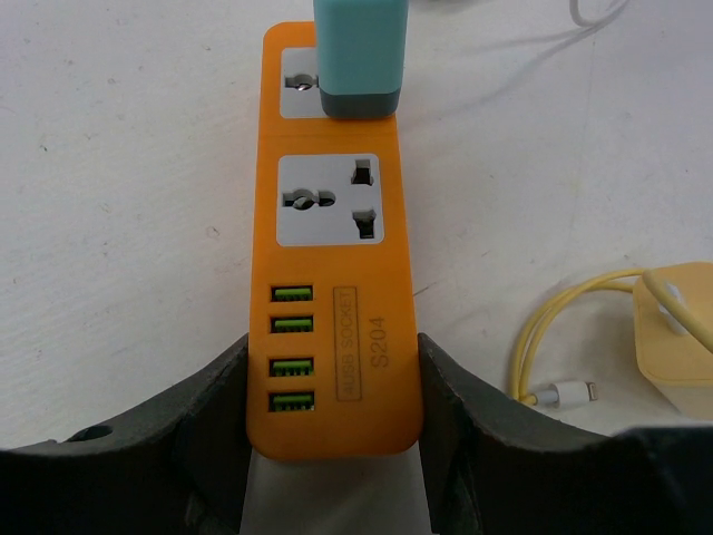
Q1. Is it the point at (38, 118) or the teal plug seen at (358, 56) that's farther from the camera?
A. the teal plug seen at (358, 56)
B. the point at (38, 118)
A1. B.

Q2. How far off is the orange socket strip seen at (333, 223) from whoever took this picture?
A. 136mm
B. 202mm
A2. A.

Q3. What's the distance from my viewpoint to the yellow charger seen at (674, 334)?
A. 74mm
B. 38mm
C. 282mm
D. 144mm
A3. D.

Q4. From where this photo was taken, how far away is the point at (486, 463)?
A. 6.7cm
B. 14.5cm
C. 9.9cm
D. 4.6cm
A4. A.

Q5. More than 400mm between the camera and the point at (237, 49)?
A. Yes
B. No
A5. B.

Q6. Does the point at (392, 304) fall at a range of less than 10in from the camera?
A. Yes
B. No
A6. A.

